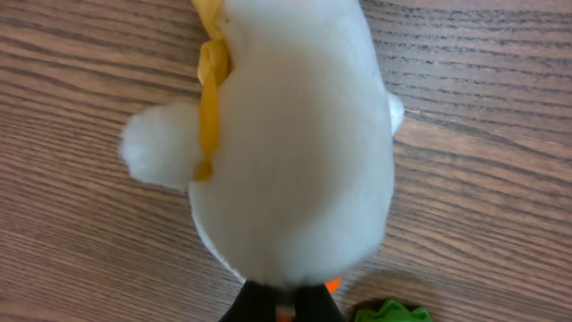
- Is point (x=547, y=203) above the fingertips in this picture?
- Yes.
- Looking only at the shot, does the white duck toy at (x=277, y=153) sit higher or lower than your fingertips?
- In the shot, the white duck toy at (x=277, y=153) appears higher than the fingertips.
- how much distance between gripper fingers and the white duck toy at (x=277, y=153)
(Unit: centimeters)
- It measures 4.0 centimeters.
